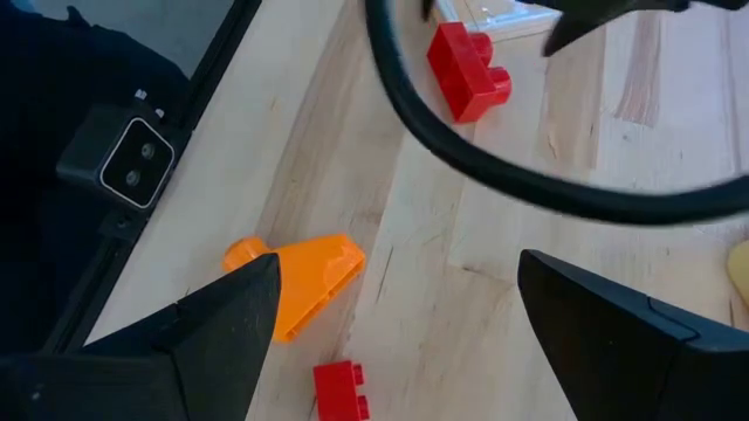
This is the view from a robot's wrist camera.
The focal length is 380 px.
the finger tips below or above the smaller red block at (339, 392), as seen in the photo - above
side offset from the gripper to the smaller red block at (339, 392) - left 2.6 cm
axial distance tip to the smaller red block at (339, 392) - 4.3 cm
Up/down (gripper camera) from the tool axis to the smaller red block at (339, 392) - down
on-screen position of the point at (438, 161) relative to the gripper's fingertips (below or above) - above
